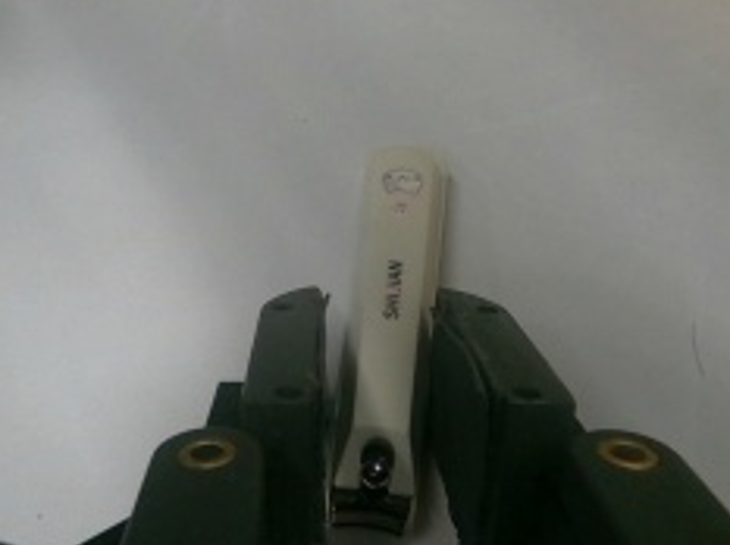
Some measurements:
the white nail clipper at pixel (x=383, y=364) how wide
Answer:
1.1 cm
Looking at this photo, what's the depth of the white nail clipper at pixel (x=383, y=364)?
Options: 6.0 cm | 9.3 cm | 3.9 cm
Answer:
9.3 cm
